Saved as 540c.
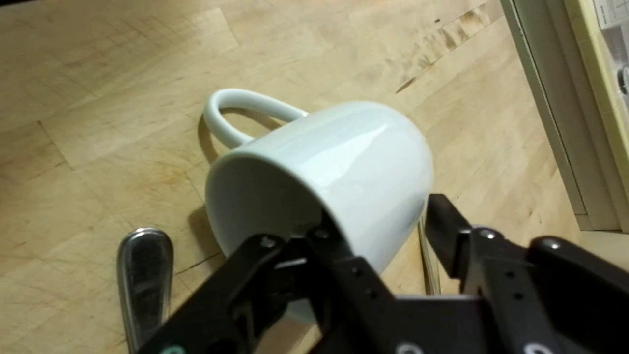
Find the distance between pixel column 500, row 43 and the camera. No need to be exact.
About 0.41 m.

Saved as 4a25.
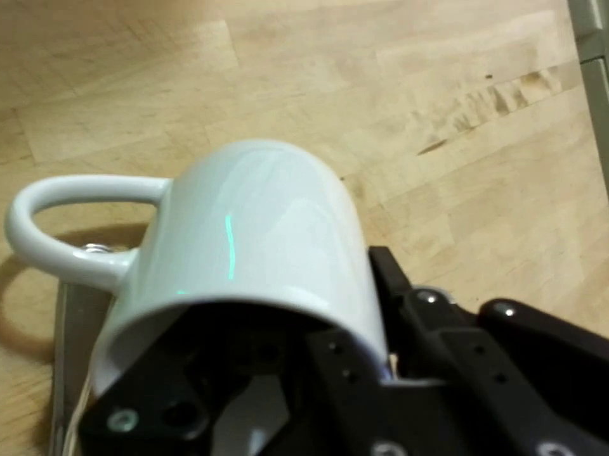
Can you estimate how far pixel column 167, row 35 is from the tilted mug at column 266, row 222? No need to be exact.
0.12 m or so.

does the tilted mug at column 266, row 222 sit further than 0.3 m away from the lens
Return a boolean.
false

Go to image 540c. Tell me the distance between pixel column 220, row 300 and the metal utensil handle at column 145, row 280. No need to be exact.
Looks like 0.09 m.

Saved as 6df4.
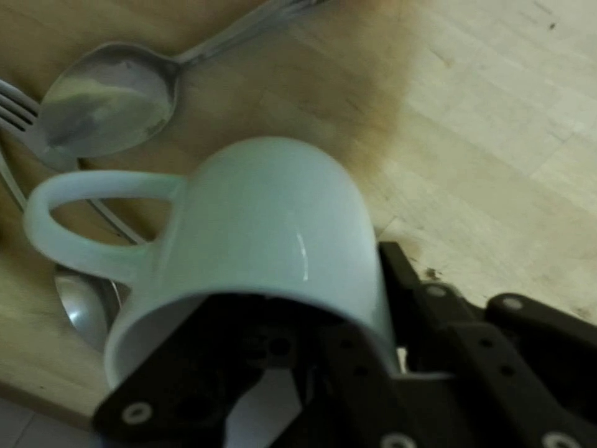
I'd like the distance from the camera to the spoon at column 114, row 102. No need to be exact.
Somewhere near 0.17 m.

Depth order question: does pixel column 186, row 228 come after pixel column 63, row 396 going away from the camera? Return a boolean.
false

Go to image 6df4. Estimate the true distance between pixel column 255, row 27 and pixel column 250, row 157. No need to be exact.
Around 0.06 m, point to point.

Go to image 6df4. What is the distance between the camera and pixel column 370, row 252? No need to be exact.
Pixel column 370, row 252 sits about 0.14 m away.

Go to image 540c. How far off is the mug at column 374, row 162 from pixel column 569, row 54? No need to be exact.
Estimated: 0.81 m.

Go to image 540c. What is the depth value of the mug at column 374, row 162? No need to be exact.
Approximately 0.14 m.

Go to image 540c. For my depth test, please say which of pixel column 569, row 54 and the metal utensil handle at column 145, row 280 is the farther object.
Pixel column 569, row 54 is the more distant one.

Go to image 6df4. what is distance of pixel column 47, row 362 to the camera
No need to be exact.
Looks like 0.33 m.

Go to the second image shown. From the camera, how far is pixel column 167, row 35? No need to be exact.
It's about 0.21 m away.

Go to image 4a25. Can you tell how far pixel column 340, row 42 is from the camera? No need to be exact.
I'd say 0.27 m.

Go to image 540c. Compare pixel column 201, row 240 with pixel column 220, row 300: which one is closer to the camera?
Pixel column 220, row 300 is nearer the lens.

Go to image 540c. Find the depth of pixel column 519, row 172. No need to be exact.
Around 0.41 m.

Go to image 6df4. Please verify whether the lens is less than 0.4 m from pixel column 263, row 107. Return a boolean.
true

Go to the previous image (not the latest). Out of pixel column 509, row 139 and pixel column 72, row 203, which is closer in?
Going with pixel column 72, row 203.

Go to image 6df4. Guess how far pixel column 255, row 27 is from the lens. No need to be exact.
Around 0.17 m.

